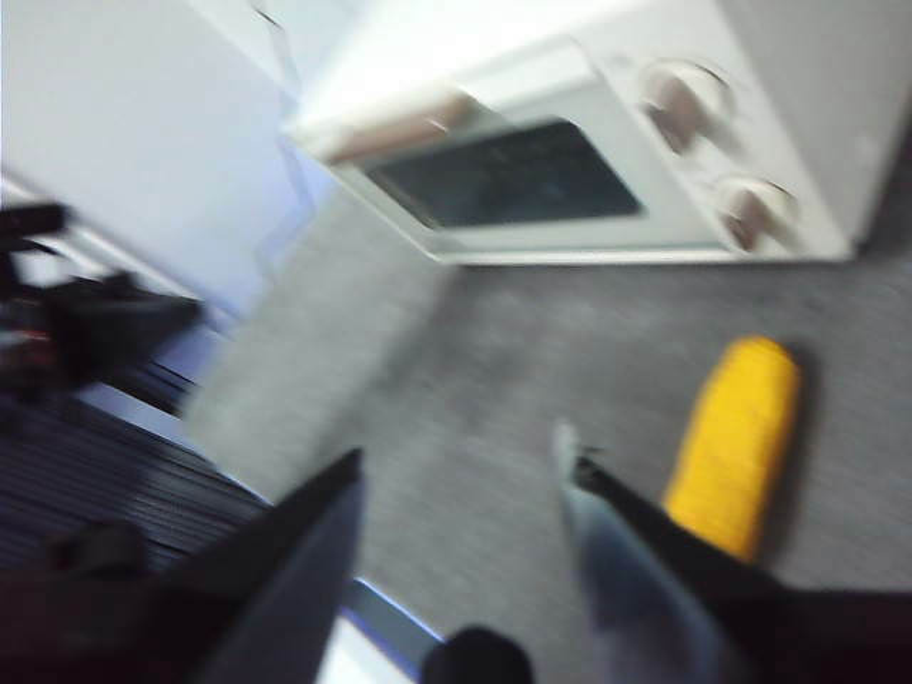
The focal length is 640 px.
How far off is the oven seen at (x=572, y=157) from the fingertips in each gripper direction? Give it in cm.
right 5.7, up 3.9 and forward 24.2
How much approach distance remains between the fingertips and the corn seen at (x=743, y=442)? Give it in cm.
15.7
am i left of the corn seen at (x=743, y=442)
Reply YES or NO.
YES.
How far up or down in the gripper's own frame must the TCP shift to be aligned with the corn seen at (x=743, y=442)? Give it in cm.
down 8.7
